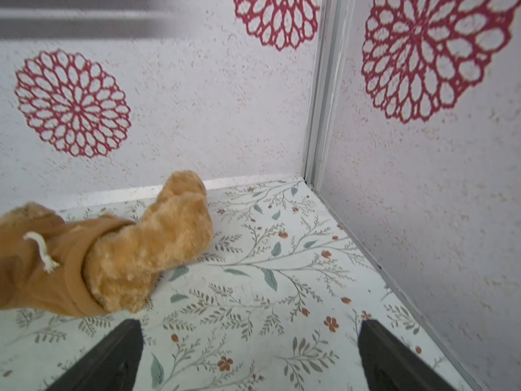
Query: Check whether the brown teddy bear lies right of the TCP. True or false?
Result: false
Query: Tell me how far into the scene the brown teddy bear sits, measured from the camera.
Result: 251 millimeters
